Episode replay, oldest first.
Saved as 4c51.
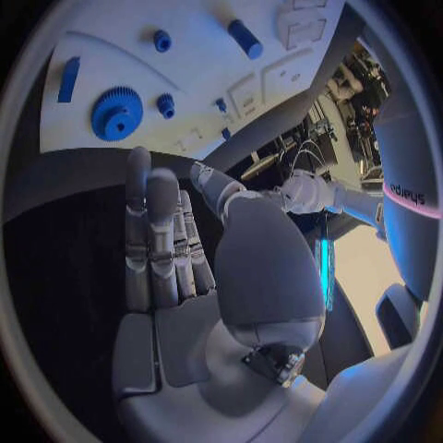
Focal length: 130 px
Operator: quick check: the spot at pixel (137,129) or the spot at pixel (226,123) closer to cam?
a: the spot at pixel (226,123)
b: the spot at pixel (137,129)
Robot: b
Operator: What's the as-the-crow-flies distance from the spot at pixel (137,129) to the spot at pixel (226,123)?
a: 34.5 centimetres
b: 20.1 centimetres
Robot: b
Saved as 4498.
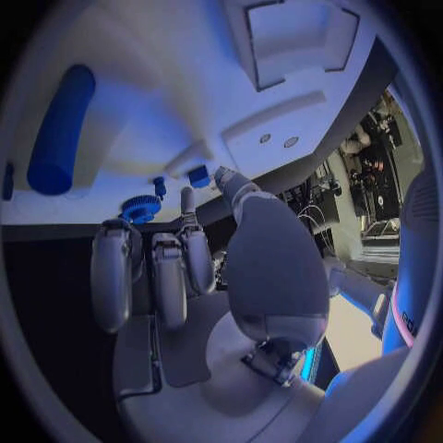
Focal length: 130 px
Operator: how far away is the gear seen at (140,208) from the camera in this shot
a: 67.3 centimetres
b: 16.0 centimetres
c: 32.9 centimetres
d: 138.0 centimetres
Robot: b
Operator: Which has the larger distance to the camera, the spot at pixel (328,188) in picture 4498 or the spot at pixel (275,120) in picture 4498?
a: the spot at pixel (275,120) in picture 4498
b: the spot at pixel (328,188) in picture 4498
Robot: b
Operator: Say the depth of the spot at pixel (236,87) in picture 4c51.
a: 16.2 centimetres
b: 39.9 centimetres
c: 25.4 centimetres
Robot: a
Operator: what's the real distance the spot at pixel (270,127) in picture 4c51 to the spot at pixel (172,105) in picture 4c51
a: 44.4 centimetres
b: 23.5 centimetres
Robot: a
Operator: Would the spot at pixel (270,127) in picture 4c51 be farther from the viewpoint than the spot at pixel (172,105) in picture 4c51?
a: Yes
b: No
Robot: a
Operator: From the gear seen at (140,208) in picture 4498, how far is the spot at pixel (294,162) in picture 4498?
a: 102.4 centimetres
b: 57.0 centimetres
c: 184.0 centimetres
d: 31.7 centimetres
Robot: d
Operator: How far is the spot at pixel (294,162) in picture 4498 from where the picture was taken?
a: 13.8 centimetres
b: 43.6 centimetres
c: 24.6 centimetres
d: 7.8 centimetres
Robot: c
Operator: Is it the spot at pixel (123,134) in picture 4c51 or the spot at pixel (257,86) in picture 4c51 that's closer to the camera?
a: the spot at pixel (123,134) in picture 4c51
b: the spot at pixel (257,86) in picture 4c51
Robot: a
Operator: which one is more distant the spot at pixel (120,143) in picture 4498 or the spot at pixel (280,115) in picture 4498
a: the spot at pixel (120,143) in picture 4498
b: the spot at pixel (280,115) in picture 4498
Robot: b
